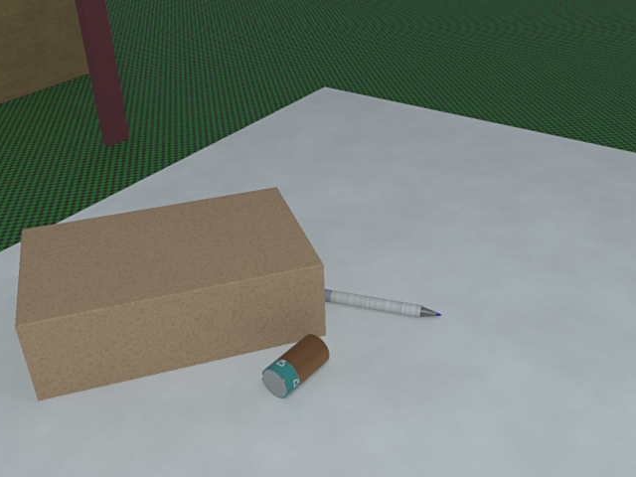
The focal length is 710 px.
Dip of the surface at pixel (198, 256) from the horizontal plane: 0 degrees
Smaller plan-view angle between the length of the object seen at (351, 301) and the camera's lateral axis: 18 degrees
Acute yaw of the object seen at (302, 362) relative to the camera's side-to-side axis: 52 degrees
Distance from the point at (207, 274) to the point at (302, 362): 0.099m
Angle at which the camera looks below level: 31 degrees
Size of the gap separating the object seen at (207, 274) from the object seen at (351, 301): 0.009m
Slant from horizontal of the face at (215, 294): 90 degrees
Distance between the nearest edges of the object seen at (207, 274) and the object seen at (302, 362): 0.017m
